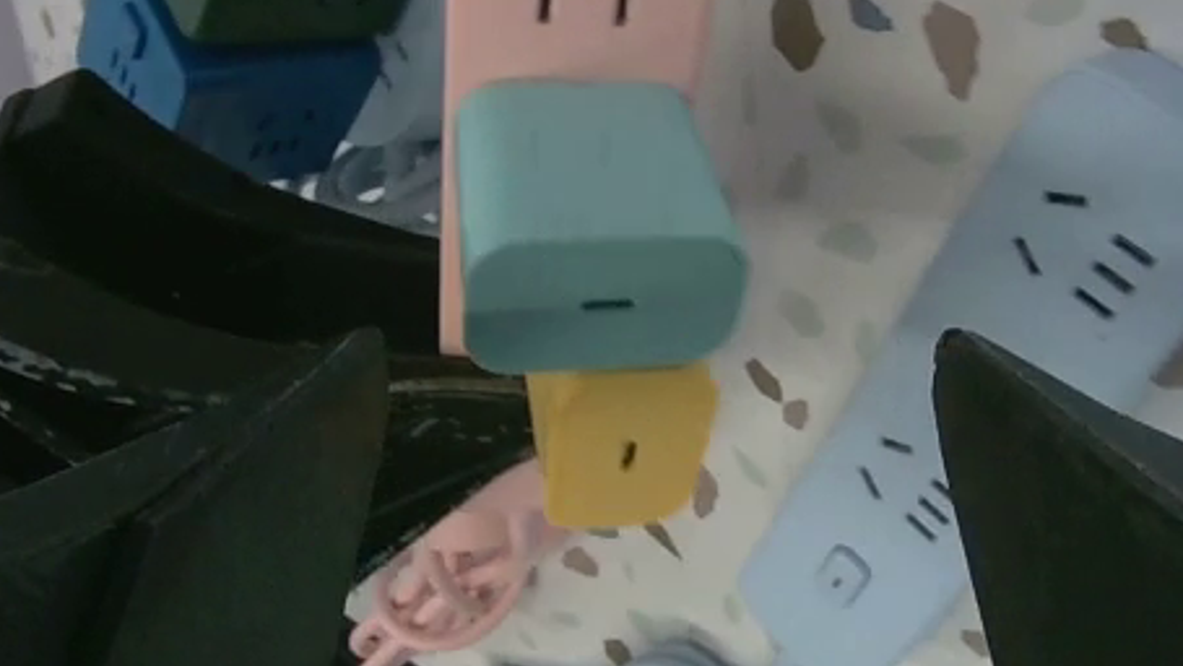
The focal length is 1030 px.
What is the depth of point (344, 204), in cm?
32.4
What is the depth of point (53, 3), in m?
0.59
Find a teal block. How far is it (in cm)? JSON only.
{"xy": [604, 258], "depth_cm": 14.4}
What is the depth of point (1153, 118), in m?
0.17
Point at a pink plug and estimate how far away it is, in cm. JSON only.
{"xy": [453, 584], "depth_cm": 37.8}
